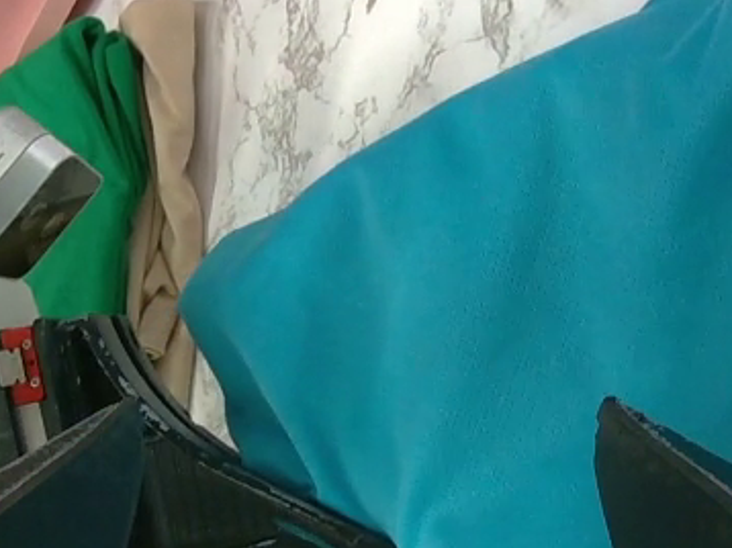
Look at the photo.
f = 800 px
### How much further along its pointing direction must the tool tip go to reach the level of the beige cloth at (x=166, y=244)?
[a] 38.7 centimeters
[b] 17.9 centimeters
[b]

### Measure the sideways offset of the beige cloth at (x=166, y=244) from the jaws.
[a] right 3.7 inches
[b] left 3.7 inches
[b]

